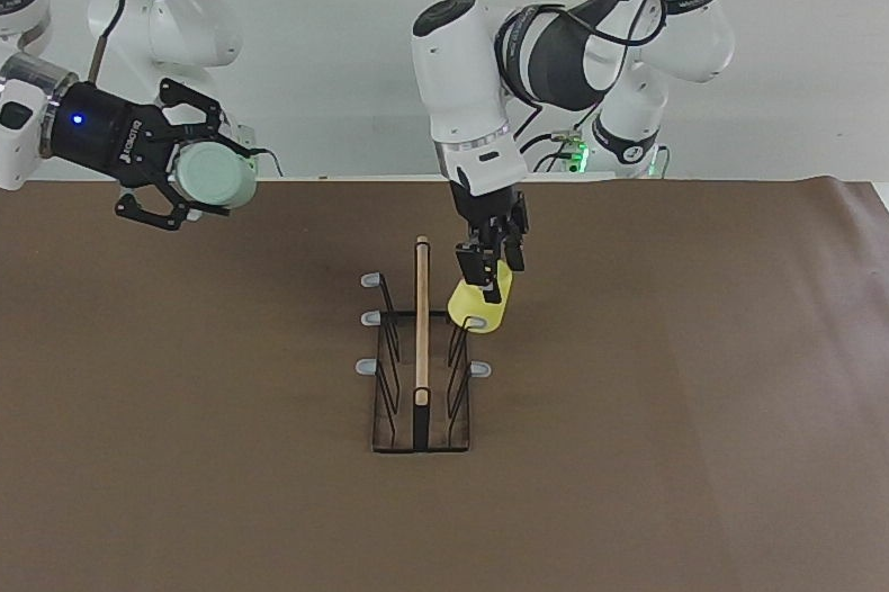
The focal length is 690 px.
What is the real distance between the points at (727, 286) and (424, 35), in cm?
68.8
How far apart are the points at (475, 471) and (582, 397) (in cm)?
19.6
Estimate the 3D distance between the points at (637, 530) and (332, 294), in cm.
56.0
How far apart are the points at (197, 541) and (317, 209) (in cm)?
58.7
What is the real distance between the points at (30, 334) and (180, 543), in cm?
42.1
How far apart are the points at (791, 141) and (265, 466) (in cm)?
186.3
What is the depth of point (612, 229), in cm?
118.3
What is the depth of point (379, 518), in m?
0.889
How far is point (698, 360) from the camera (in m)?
1.030
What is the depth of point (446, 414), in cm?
96.3
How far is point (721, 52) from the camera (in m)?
1.091
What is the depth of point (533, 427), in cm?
96.6
